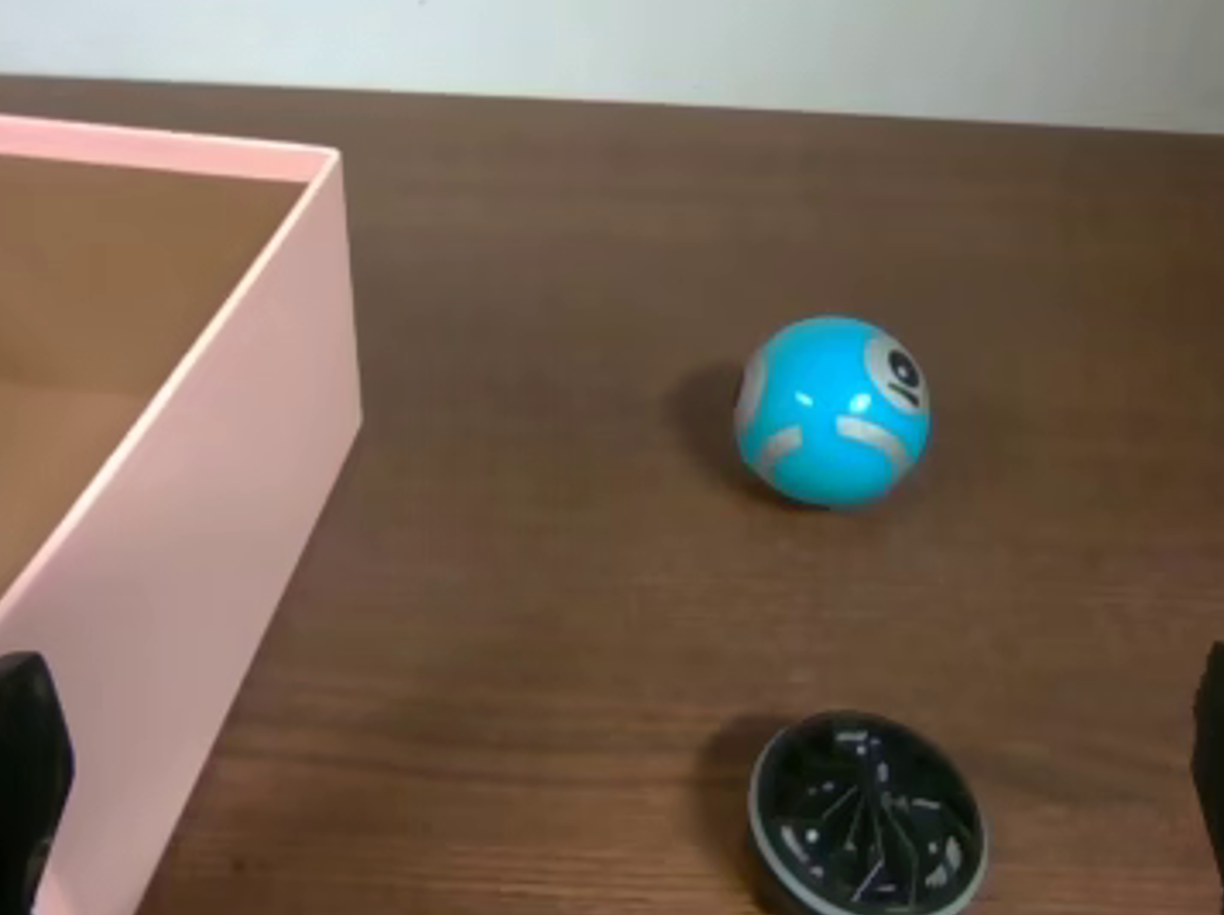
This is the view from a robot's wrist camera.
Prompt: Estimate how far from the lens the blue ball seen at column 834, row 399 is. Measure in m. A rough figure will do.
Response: 0.33 m, roughly.

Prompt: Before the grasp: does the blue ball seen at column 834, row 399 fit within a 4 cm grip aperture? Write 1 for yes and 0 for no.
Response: 0

